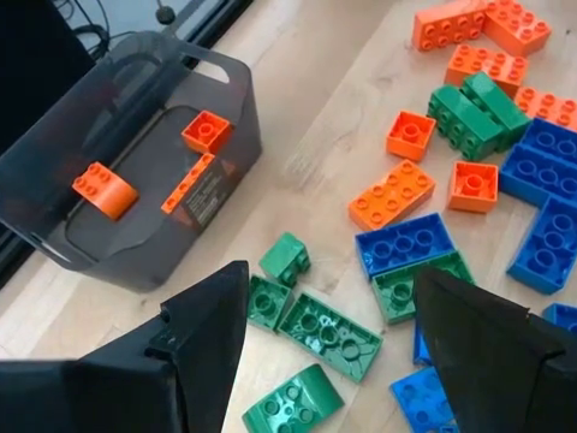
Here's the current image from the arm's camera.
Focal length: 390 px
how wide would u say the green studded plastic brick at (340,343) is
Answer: roughly 1.3 inches
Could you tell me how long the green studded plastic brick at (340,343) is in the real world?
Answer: My estimate is 2.7 inches.
